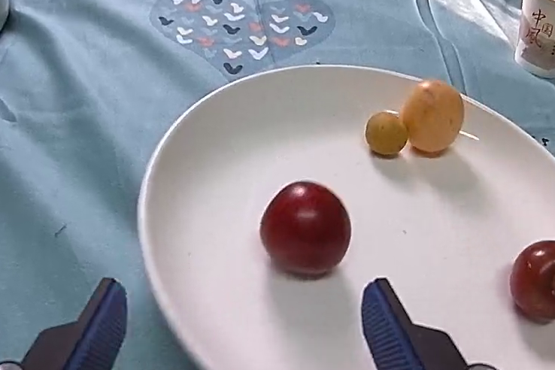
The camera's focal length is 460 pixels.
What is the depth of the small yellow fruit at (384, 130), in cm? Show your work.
Actual size ~ 2.9 cm
Edge pixels: (378, 112), (393, 157)
Size in pixels = sqrt((393 - 378)**2 + (157 - 112)**2) = 47 px
Distance from the camera = focal length * actual size / size in pixels = 460 * 2.9 / 47 = 28.4 cm
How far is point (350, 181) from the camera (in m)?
0.264
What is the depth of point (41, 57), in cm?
35.2
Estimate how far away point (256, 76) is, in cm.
28.3
